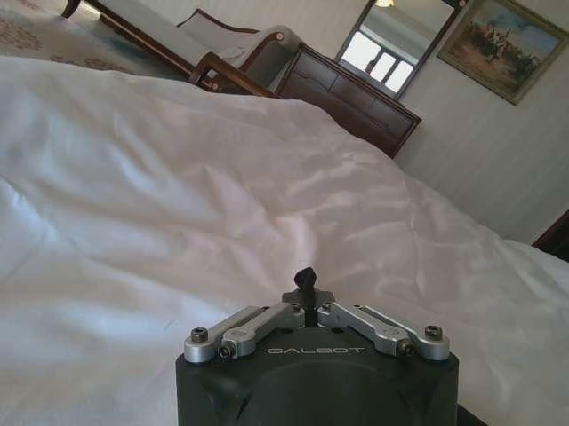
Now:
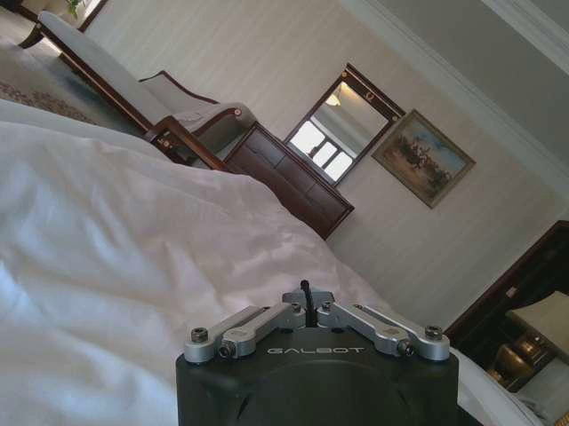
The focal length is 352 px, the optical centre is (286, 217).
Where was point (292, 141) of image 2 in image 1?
[344, 58]
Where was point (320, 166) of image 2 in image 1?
[379, 80]
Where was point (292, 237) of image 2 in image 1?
[353, 155]
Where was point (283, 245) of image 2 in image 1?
[342, 164]
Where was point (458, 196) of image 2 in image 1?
[549, 84]
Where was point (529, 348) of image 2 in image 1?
out of view
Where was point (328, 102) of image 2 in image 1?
[379, 4]
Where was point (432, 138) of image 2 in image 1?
[512, 18]
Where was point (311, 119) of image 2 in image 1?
[361, 29]
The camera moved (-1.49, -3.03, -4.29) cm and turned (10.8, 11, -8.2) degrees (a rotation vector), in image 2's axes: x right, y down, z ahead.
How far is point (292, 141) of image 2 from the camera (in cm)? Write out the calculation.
Same point in image 1: (344, 58)
Lens distortion: small
Corrected for the turn = (344, 58) rotated by (-10.8, -11, 8.2) degrees = (290, 139)
Disparity in x = 290 - 292 = -2 px, too small to triangulate
Depth by eye ≈ 346.5 cm
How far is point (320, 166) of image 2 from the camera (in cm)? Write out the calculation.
Same point in image 1: (379, 80)
Lens distortion: small
Corrected for the turn = (379, 80) rotated by (-10.8, -11, 8.2) degrees = (319, 164)
Disparity in y = 164 - 166 = -2 px, too small to triangulate
Depth by eye ≈ 347.6 cm
